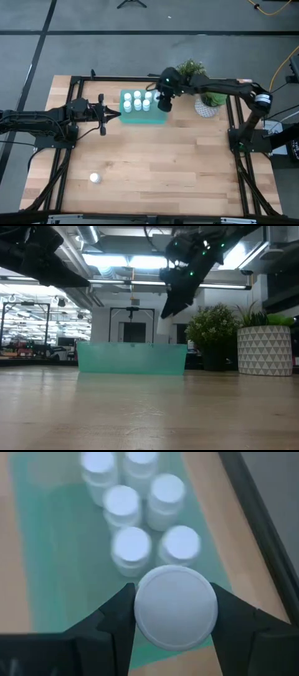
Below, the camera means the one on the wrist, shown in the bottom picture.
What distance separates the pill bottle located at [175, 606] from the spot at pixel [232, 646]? about 2.5 cm
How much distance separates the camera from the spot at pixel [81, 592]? about 23.5 cm
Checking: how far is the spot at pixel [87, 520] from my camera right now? about 25.8 cm
